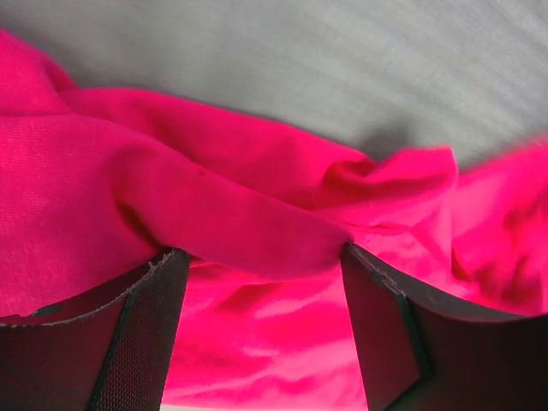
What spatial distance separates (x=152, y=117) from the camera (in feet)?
0.40

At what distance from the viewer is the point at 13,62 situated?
0.10 meters

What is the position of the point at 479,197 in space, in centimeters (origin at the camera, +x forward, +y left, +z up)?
(21.2, -13.0, 0.6)

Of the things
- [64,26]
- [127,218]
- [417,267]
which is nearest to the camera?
[64,26]

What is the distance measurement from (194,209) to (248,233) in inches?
1.01

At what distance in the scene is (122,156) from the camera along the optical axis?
0.392 ft

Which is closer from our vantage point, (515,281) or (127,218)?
(127,218)

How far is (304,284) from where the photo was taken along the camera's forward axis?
167 millimetres

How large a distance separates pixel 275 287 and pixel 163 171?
7.6 cm

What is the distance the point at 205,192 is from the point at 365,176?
0.08 m

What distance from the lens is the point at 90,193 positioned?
0.388 ft

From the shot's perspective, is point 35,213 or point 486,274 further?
point 486,274

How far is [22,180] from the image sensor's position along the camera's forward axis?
0.356ft

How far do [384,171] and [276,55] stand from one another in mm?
76

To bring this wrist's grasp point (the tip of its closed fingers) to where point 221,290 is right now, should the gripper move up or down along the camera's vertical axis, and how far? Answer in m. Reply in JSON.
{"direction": "down", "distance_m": 0.021}

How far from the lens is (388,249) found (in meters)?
0.18

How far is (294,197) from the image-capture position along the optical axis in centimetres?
15.7

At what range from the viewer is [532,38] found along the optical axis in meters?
0.19

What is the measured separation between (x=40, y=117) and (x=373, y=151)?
14.3 centimetres

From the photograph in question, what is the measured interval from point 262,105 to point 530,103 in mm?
180

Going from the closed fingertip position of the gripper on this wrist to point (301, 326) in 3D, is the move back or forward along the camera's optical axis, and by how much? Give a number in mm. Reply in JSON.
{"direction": "forward", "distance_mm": 33}

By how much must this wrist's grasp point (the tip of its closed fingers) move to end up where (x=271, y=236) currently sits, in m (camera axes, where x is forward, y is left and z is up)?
(0.001, -0.002, 0.005)

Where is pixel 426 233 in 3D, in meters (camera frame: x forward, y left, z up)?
(0.190, -0.086, -0.015)

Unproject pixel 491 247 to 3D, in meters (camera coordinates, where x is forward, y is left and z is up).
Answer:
(0.237, -0.154, -0.029)

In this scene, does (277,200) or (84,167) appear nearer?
(84,167)

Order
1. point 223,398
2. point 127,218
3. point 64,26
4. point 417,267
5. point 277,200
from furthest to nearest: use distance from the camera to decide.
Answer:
1. point 417,267
2. point 223,398
3. point 277,200
4. point 127,218
5. point 64,26

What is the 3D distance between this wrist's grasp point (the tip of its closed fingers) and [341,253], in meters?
0.03
